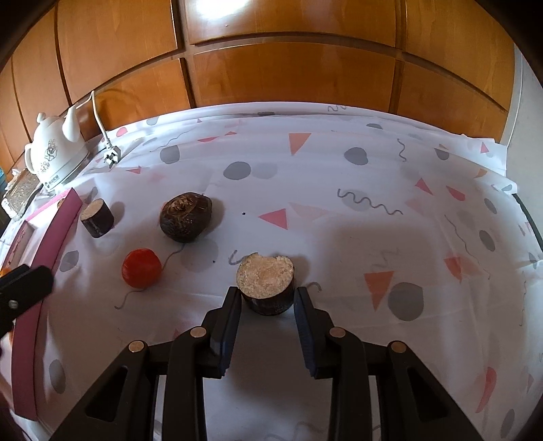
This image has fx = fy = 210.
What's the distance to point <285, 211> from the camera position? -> 17.8 centimetres.
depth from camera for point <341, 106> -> 29.4 centimetres.
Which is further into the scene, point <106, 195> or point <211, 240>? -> Point <106, 195>.
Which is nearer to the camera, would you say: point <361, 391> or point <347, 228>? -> Point <361, 391>.
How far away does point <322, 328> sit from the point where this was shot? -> 8.2 centimetres.
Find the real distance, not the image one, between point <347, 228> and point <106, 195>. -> 28.2 centimetres.
